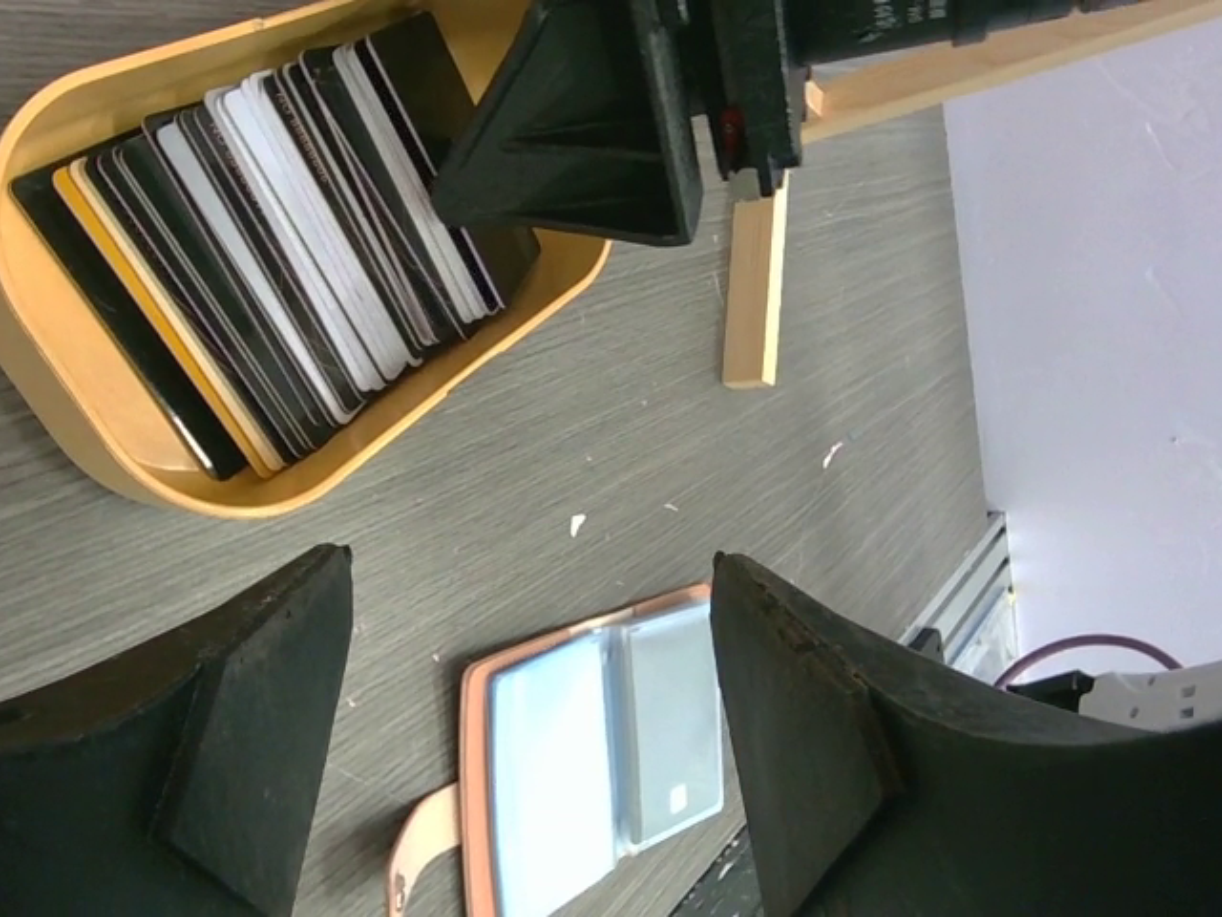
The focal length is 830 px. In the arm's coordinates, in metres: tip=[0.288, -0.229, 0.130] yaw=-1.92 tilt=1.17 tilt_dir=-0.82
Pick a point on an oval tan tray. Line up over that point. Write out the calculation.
Oval tan tray: pixel (0, 325)
Going straight down, the gripper lands at: (234, 554)
Offset right in the image ≈ -0.065 m
Offset up in the image ≈ 0.048 m
Image right, in the arm's axes = (cos(yaw), sin(yaw)) = (cos(-1.92), sin(-1.92)) = (-0.342, -0.940)
Image up, in the arm's axes = (-sin(yaw), cos(yaw)) = (0.940, -0.342)
Move = offset right × image right + offset up × image up = -0.065 × (-0.342, -0.940) + 0.048 × (0.940, -0.342) = (0.067, 0.045) m
Target = tip + move = (0.288, -0.229) + (0.067, 0.045) = (0.355, -0.184) m
Length of the move = √(0.067² + 0.045²) = 0.081 m
Lined up to begin with (within 0.02 m)? 0.081 ≥ 0.02, so no
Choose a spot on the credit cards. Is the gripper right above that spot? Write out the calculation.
Credit cards: pixel (289, 251)
Going straight down, the gripper lands at: (234, 554)
Offset right in the image ≈ 0.000 m
Offset up in the image ≈ 0.080 m
Image right, in the arm's axes = (cos(yaw), sin(yaw)) = (cos(-1.92), sin(-1.92)) = (-0.342, -0.940)
Image up, in the arm's axes = (-sin(yaw), cos(yaw)) = (0.940, -0.342)
Move = offset right × image right + offset up × image up = 0.000 × (-0.342, -0.940) + 0.080 × (0.940, -0.342) = (0.075, -0.027) m
Target = tip + move = (0.288, -0.229) + (0.075, -0.027) = (0.363, -0.256) m
Length of the move = √(0.075² + (-0.027)²) = 0.080 m
Lined up (within 0.02 m)? 0.080 ≥ 0.02, so no
